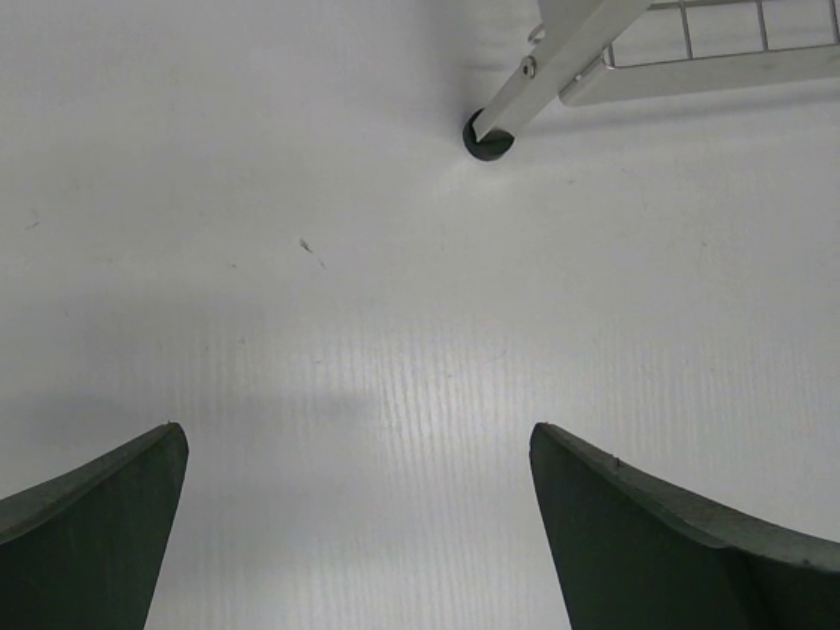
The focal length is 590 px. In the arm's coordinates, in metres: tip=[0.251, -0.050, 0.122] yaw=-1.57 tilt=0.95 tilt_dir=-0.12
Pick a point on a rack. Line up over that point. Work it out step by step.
Rack: pixel (604, 74)
Where the gripper would land: (318, 422)
Error right in the picture ≈ 0.098 m
Error up in the picture ≈ 0.127 m
Picture right, in the arm's axes = (cos(yaw), sin(yaw)) = (cos(-1.57), sin(-1.57)) = (0.001, -1.000)
Picture up, in the arm's axes = (-sin(yaw), cos(yaw)) = (1.000, 0.001)
Move = error right · picture right + error up · picture up = 0.098 · (0.001, -1.000) + 0.127 · (1.000, 0.001) = (0.127, -0.098) m
Target = tip + move = (0.251, -0.050) + (0.127, -0.098) = (0.378, -0.148) m
Distance to move = √(0.127² + (-0.098)²) = 0.160 m
Lined up to begin with (within 0.02 m)? 0.160 ≥ 0.02, so no
